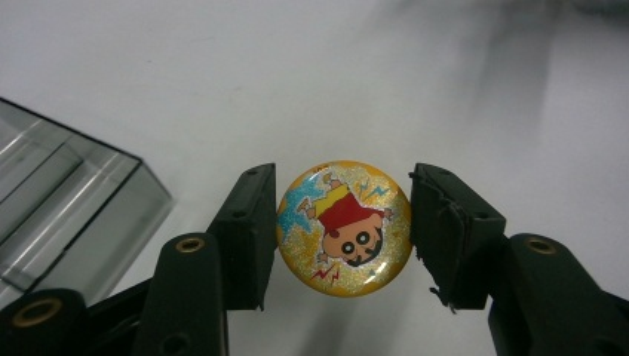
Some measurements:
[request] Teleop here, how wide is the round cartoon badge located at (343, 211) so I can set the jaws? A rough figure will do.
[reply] Roughly 4 cm.
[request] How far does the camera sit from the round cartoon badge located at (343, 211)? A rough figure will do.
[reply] About 9 cm.
